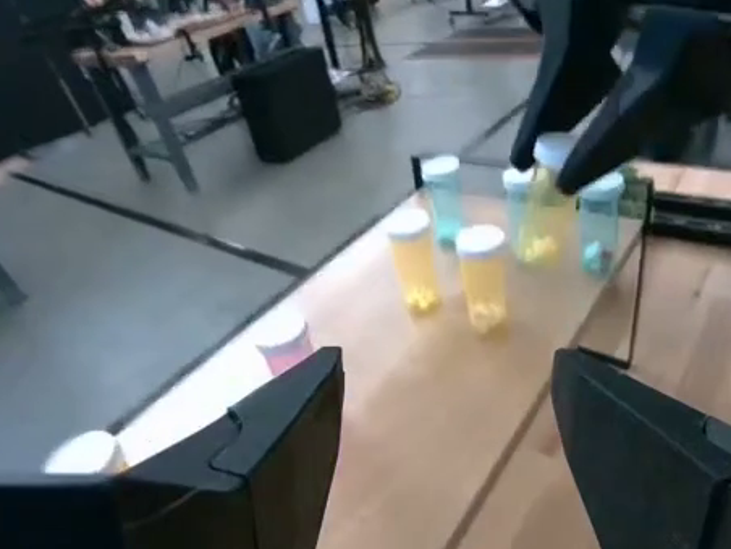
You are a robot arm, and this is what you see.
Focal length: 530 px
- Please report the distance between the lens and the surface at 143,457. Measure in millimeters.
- Roughly 287 millimeters
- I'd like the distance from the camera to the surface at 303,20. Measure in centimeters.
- Roughly 423.3 centimeters
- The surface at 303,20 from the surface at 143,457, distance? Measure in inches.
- Roughly 176.8 inches
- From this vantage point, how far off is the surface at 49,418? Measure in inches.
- Roughly 73.4 inches
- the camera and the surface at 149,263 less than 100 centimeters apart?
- No
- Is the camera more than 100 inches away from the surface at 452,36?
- Yes
